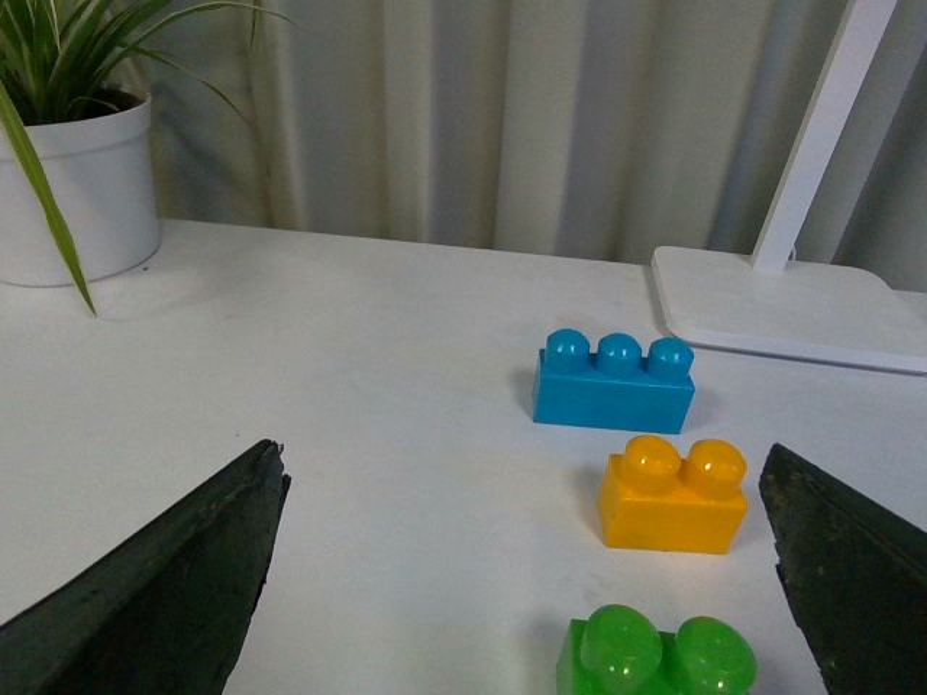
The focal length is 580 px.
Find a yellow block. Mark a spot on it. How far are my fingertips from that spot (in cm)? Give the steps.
Where the fingertips would meet: pixel (521, 460), depth ~ 10.2 cm
Yellow block: pixel (675, 498), depth ~ 28.5 cm
Ahead = object depth - fingertip depth = 28.5 - 10.2 = 18.3 cm
Right of the fingertips ~ 9.5 cm
Down from the fingertips ~ 5.2 cm
Distance = sqrt(ahead**2 + right**2 + down**2) = sqrt(18.3**2 + 9.5**2 + 5.2**2) = 21.3 cm
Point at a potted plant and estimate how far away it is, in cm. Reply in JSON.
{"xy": [80, 190], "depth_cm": 45.7}
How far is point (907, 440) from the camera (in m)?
0.390
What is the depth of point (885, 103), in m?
0.540
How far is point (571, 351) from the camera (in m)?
0.361
